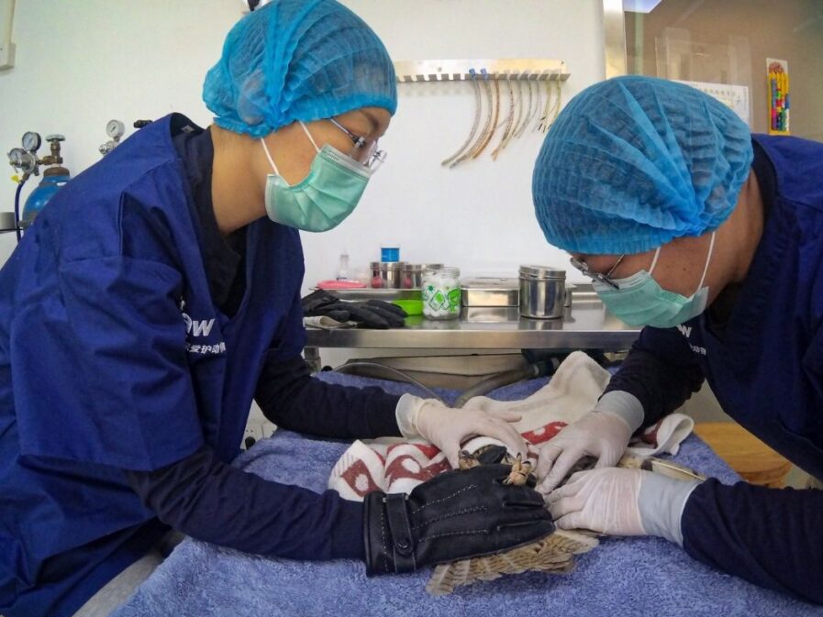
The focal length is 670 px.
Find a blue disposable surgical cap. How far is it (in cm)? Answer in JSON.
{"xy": [639, 166], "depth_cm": 70.3}
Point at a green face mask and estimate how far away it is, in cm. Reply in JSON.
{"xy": [653, 298], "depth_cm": 79.0}
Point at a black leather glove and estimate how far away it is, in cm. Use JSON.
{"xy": [451, 520], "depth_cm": 73.7}
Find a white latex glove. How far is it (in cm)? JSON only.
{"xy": [622, 503], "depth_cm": 78.2}
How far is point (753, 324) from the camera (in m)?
0.79
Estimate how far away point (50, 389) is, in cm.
75.8
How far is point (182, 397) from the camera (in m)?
0.75
